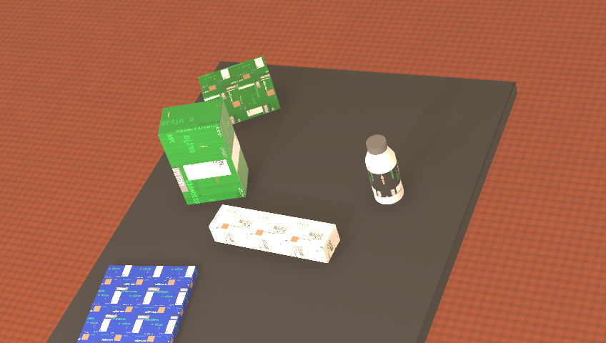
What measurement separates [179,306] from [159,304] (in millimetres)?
32

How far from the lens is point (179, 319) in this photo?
5.680 feet

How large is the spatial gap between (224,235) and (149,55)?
166.7cm

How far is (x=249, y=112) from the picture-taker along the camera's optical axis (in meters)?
2.02

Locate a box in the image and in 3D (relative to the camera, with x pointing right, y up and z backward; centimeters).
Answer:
(242, 89), at (-10.1, 13.6, -198.9)

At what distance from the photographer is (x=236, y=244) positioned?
182.1cm

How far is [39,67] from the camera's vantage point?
3.48 m

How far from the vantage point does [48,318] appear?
108.03 inches

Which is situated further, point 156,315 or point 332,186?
point 332,186

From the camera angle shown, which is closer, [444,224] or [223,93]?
[444,224]

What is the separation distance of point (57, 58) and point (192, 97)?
1.711 feet

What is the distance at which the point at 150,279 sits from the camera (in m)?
1.80

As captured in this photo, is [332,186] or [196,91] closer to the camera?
[332,186]

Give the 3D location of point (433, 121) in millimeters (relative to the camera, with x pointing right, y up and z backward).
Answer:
(210, 81, -1922)

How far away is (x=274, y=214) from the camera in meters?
1.80

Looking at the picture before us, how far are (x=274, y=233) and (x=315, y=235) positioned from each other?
64mm

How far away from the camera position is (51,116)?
3297mm

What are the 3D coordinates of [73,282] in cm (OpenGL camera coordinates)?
(-54.1, -26.2, -280.9)
